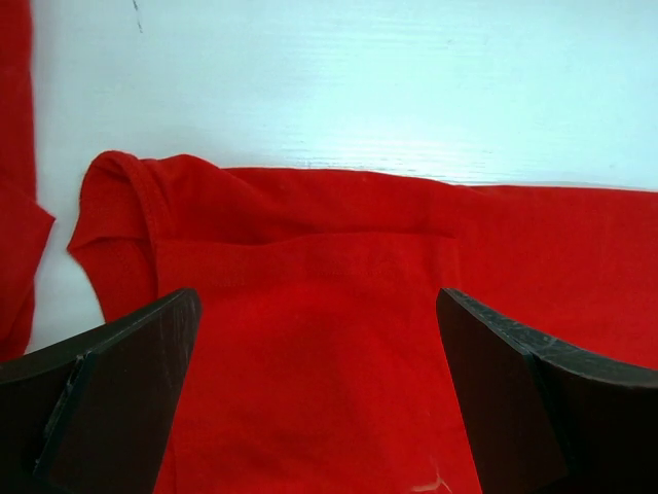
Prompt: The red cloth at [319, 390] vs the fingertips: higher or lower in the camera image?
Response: lower

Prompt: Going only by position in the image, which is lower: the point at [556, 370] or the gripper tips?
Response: the point at [556, 370]

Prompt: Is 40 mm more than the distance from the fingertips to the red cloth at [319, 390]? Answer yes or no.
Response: no

